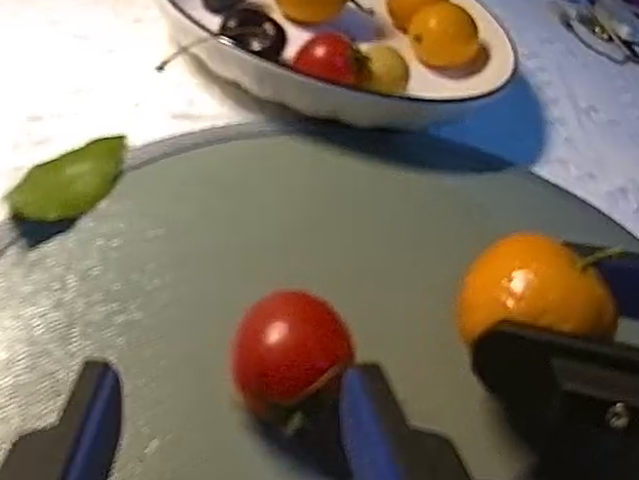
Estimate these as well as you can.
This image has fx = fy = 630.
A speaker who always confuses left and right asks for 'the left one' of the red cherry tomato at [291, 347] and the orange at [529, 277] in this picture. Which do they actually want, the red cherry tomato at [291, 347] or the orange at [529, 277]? the orange
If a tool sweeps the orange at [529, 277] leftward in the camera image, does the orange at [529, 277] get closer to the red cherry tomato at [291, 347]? yes
